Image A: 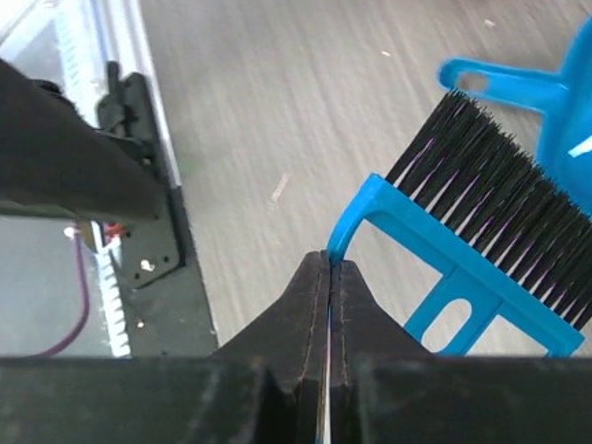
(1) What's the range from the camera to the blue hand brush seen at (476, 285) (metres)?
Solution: 0.155
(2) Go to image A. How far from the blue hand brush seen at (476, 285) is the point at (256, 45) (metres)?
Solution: 0.337
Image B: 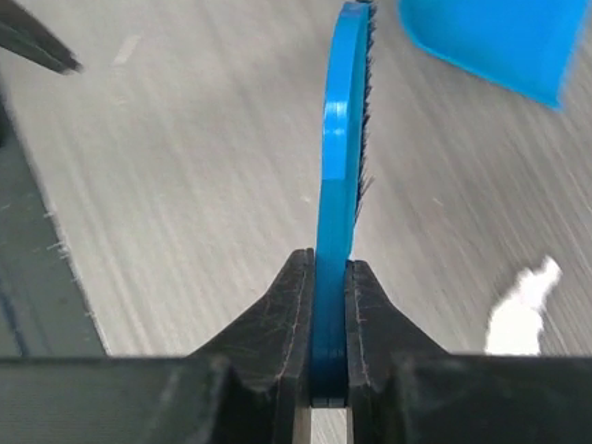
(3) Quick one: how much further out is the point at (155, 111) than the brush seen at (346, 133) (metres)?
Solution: 0.217
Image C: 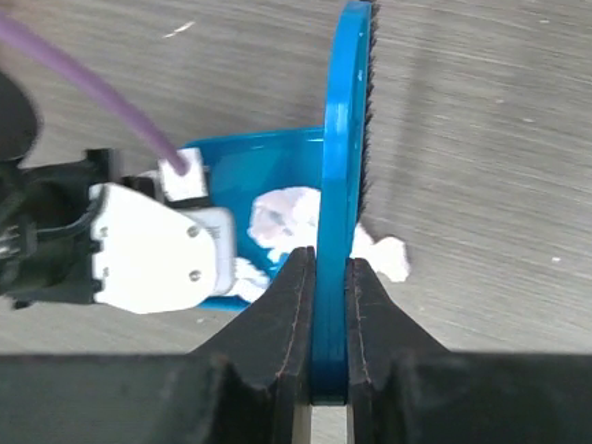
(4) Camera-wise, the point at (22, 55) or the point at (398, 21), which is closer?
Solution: point at (398, 21)
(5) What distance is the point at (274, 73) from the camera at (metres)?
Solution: 0.377
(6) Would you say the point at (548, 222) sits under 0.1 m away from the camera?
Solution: no
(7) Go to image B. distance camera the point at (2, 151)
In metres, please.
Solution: 0.408
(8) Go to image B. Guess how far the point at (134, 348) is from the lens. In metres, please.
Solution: 0.385
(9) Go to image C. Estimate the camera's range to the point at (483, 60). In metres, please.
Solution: 0.335
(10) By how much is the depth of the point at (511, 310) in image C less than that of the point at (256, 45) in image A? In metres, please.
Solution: 0.102
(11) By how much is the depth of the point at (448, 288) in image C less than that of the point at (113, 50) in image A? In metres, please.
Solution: 0.209
